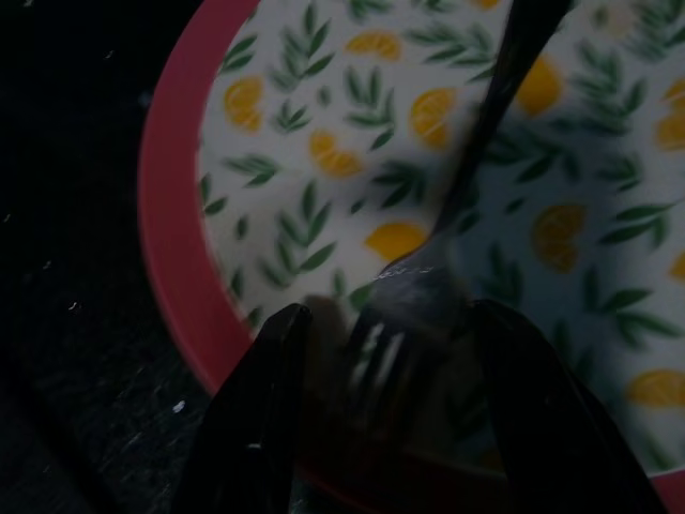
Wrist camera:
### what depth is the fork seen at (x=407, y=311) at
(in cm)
It's roughly 10.4 centimeters from the lens.

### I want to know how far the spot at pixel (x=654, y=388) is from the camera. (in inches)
Roughly 3.7 inches.

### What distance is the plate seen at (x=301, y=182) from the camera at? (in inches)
It's roughly 4.8 inches from the lens.

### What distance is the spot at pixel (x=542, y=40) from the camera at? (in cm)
It's about 12.7 centimeters away.

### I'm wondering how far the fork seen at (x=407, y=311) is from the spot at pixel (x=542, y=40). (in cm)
It comes to 9.0 centimeters.

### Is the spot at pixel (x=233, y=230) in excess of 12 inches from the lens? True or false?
False

